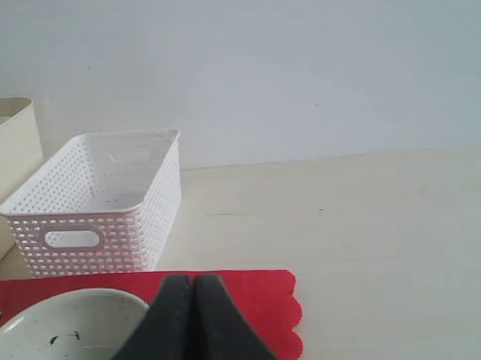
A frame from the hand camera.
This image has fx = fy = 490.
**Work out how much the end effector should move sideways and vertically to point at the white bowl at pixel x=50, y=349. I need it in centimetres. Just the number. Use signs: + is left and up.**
(+11.0, -19.5)

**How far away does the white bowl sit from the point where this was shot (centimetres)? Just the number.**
39.4

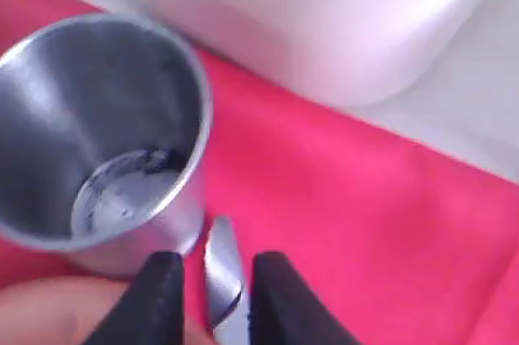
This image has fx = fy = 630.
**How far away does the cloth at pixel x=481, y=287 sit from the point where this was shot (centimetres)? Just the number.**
22.4

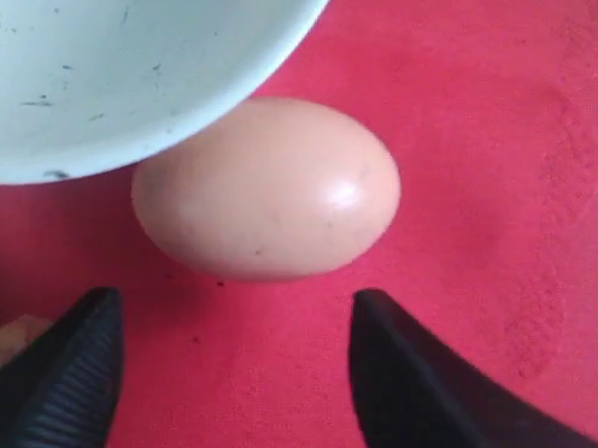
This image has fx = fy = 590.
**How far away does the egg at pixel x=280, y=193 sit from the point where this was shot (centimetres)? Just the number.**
11.4

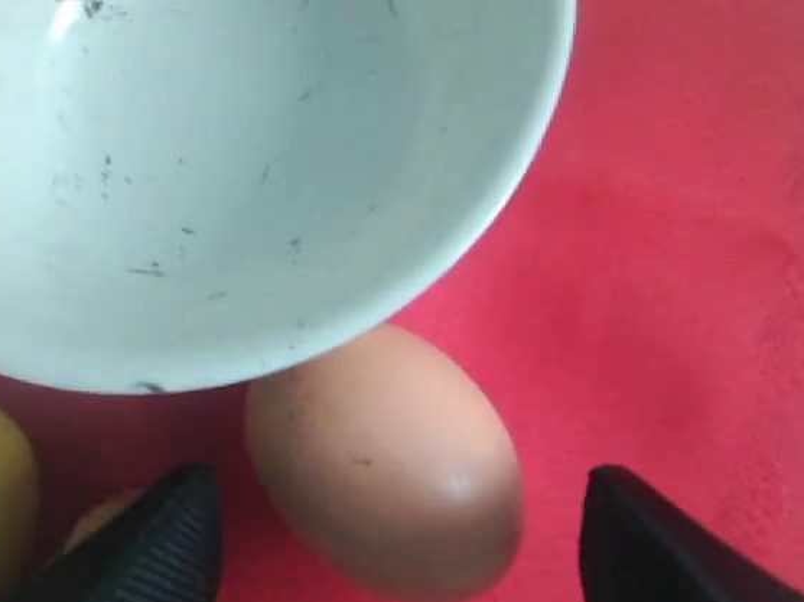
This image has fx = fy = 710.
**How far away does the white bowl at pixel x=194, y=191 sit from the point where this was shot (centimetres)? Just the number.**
15.2

